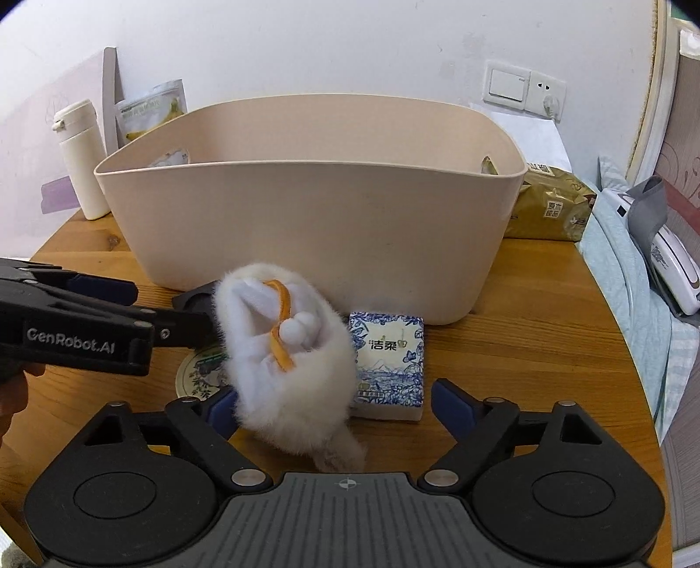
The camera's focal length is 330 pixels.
(1) I want to know how far the spot at pixel (409,360) is from the spot at pixel (241,237). Give it in centimetres.
Solution: 11.7
(2) I want to know how far the spot at pixel (335,107) is from the spot at pixel (610,236). Give it in centimetres.
Solution: 36.5
(3) I want to know how far the spot at pixel (361,202) is from the spot at pixel (102,249). Give it in centimetres.
Solution: 34.1
(4) What's the depth of the spot at pixel (361,202) in this frame? Give it in centimetres.
Solution: 14.6
(5) which is nearer, the spot at pixel (207,313) or the spot at pixel (102,249)
Solution: spot at pixel (207,313)
(6) Which of these is closer to the viewer: the spot at pixel (409,360) or the spot at pixel (610,236)?
Solution: spot at pixel (409,360)
(7) quick q: the spot at pixel (241,237) farther from cam than the spot at pixel (335,107)?
Solution: nope
